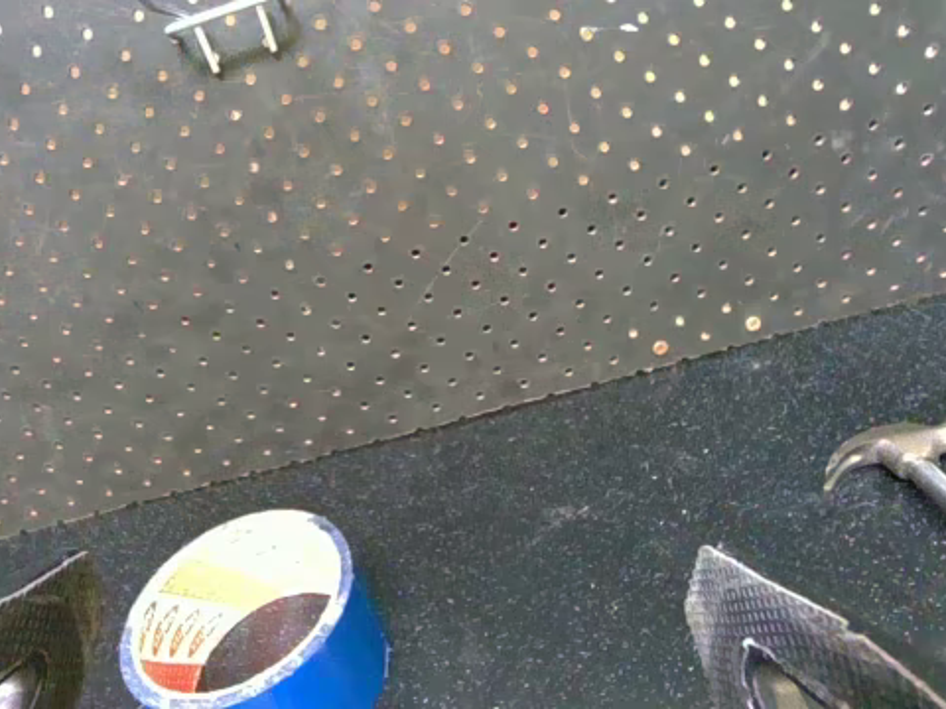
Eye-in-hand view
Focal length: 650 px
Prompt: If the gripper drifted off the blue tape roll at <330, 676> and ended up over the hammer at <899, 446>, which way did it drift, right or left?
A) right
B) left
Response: A

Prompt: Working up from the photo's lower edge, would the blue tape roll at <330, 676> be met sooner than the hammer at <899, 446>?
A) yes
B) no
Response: A

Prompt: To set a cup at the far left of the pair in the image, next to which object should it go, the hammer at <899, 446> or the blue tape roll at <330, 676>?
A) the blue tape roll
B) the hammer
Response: A

